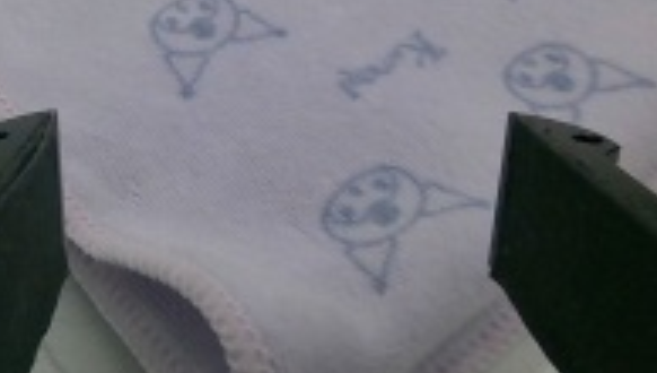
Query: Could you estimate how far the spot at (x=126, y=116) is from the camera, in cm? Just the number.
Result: 14.5
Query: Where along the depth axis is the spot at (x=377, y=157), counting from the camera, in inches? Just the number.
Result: 5.7
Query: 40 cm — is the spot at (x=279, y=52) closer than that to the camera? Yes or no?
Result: yes
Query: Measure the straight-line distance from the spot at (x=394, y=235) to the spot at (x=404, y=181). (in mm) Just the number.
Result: 15
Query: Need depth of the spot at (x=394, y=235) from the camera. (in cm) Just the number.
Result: 12.8
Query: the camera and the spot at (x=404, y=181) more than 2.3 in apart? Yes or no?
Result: yes
